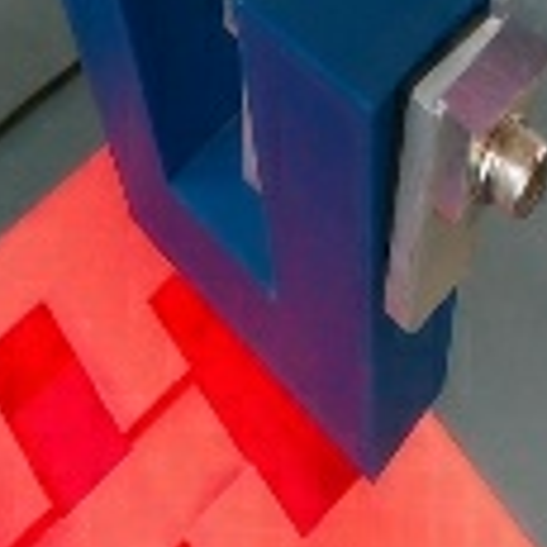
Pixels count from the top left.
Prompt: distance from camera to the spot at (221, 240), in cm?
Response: ~19.5 cm.

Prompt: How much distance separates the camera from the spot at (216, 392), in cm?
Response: ~33.5 cm.

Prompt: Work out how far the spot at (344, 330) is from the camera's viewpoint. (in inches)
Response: ~6.4 in.

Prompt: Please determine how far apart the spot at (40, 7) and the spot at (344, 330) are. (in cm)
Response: ~32.4 cm.

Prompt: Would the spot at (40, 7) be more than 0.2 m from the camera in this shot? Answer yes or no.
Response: Yes.

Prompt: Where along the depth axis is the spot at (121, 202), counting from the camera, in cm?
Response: ~34.1 cm.

